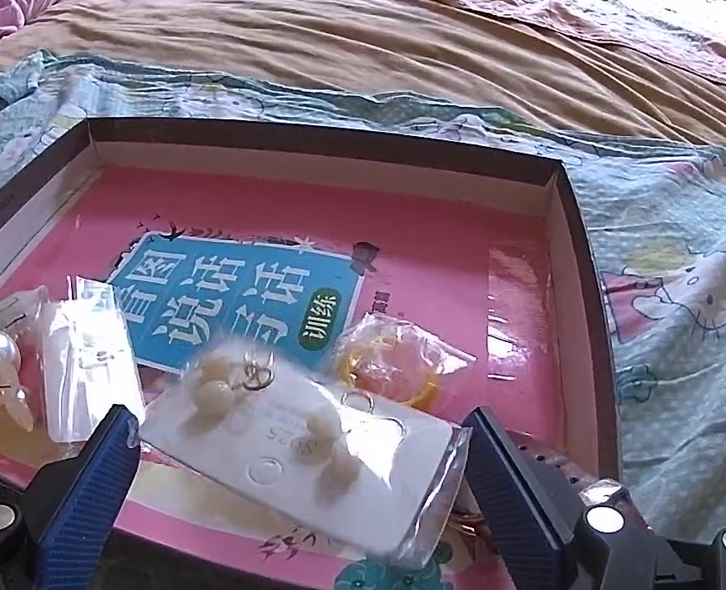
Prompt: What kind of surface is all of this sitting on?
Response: Patterned fabric, like bedding

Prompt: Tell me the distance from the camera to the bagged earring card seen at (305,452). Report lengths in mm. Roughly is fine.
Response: About 107 mm.

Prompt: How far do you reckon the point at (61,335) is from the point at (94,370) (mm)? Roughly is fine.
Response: About 22 mm.

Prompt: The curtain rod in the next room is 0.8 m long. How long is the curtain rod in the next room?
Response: 0.8 m

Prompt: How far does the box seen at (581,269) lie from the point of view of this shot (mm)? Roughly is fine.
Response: About 210 mm.

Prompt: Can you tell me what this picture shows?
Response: A gripper with two dark blue fingers is at a bagged white card with cream beads, over a shallow pink-bottomed box holding other small bagged items on patterned fabric.

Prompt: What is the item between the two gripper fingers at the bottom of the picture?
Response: It is a white card in a clear plastic bag, with cream-coloured beads attached to it.

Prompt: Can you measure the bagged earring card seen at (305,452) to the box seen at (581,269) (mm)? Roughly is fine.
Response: About 156 mm.

